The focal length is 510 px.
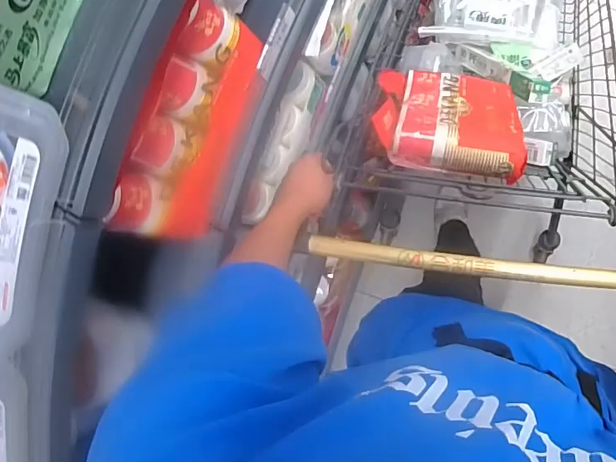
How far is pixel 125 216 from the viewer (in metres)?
0.547

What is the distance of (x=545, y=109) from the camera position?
921 millimetres

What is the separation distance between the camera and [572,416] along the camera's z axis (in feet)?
1.336

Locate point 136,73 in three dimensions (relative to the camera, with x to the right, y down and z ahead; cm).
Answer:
(-15.8, -12.8, 41.9)

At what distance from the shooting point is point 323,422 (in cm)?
30.3

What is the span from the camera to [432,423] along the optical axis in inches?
13.04

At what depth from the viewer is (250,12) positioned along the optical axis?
703 mm

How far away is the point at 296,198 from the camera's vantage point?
690 millimetres

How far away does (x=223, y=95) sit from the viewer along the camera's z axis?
2.029ft

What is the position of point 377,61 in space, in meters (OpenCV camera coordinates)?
(0.167, -0.430, 1.247)

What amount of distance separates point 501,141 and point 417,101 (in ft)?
0.630

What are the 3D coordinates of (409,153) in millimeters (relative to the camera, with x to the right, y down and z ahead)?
(163, -125, 807)

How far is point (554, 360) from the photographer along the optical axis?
0.536m
